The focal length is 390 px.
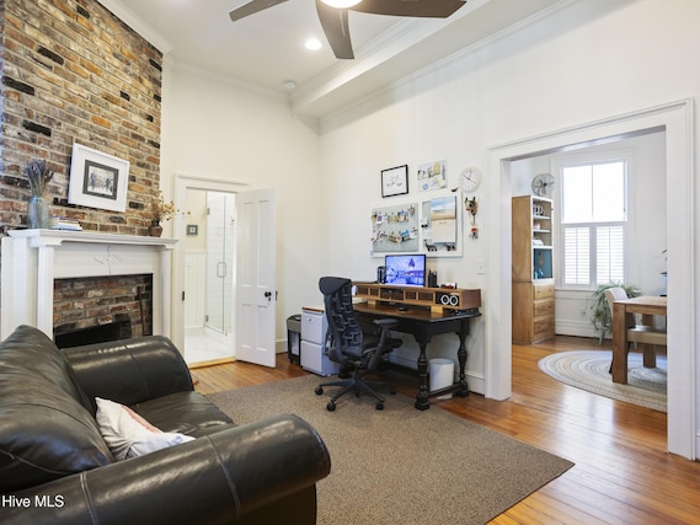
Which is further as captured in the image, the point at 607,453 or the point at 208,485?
the point at 607,453

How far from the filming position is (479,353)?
363cm

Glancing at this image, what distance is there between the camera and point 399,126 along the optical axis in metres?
4.38

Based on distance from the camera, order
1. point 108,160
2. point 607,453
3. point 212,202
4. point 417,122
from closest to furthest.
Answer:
point 607,453, point 108,160, point 417,122, point 212,202

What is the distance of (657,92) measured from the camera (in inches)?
101

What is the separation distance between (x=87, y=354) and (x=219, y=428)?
90 centimetres

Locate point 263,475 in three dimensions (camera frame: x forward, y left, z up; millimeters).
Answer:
(1005, 222, -548)

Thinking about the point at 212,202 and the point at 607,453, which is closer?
the point at 607,453

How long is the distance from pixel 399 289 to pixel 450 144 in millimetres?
1515

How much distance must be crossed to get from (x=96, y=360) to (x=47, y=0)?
2.62 m

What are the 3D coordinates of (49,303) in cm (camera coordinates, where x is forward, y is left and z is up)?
(255, 197, -27)

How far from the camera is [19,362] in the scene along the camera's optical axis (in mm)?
1259

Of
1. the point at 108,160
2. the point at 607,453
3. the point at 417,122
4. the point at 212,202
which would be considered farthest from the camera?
the point at 212,202

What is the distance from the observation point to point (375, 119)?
15.4 feet

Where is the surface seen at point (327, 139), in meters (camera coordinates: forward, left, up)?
(5.46, 0.31, 1.72)

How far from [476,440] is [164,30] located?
14.7ft

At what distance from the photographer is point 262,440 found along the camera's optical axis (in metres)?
1.06

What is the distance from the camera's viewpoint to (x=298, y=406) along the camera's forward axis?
10.8 ft

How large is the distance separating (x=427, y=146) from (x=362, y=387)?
8.15 feet

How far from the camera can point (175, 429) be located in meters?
1.75

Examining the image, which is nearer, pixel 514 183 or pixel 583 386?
pixel 583 386

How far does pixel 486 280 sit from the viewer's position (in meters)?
3.55

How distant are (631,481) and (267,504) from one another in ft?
7.11
